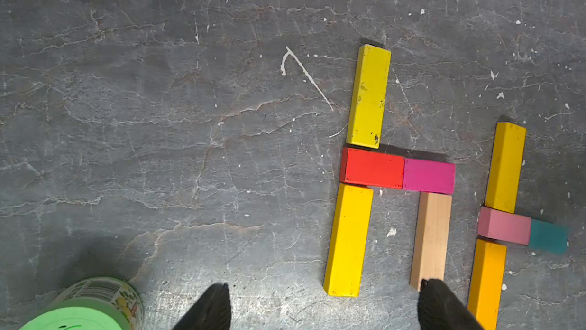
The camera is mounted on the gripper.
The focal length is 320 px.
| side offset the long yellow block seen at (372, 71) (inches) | right 1.7 |
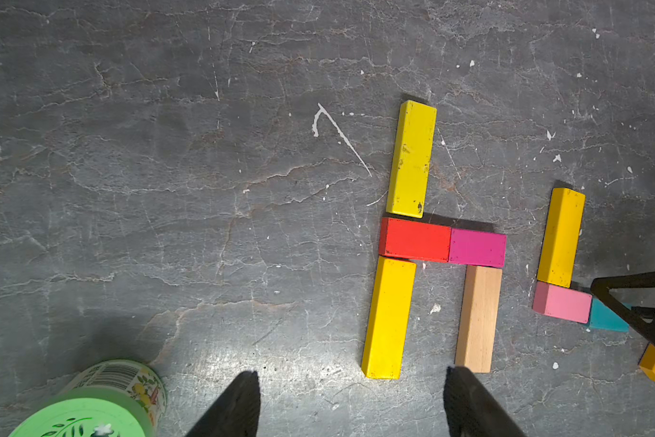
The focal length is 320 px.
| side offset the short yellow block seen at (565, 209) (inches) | right 8.3 |
